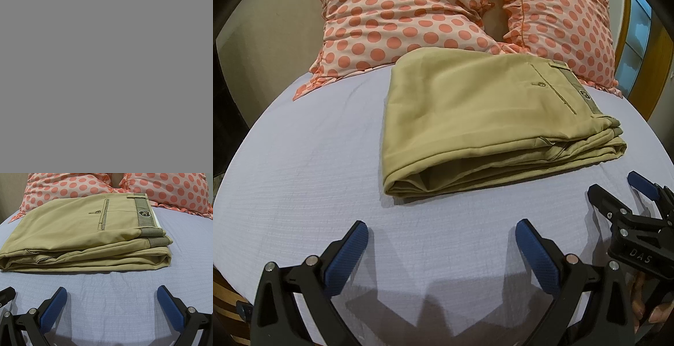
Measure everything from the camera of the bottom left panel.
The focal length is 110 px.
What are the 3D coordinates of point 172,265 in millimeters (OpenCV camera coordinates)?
(96, 9, 134)

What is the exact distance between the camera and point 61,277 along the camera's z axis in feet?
0.432

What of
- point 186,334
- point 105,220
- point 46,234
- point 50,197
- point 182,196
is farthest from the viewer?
point 50,197

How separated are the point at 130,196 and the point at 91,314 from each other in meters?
0.267

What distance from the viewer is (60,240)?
0.465 ft

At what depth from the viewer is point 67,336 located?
83 mm

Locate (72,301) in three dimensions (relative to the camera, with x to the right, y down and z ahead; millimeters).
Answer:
(-38, 47, 110)

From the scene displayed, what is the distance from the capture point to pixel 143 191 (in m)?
0.284

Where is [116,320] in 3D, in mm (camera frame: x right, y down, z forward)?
(10, 61, 94)

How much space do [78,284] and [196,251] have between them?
213mm

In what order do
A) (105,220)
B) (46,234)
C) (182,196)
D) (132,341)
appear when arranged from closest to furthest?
(132,341) < (46,234) < (105,220) < (182,196)

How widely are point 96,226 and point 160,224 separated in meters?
0.148

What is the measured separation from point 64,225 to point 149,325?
0.201 m

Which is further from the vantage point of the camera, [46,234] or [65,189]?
[65,189]

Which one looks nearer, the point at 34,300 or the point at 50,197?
the point at 34,300

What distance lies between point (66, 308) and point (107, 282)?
2.25 inches

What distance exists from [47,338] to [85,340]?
0.144ft

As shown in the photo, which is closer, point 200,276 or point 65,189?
point 200,276

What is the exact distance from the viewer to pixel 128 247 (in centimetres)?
12.9

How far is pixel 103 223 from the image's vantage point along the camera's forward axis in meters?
0.170

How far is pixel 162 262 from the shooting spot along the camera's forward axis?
0.134 meters

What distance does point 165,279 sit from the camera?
0.398ft

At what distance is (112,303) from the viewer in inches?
4.21
